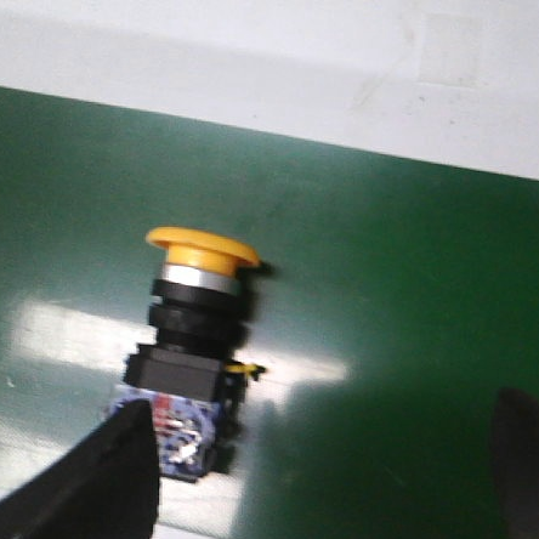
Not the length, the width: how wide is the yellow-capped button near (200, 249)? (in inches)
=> 0.4 in
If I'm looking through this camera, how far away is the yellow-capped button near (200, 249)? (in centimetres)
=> 19.3 cm
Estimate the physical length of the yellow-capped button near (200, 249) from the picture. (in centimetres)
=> 3.8 cm
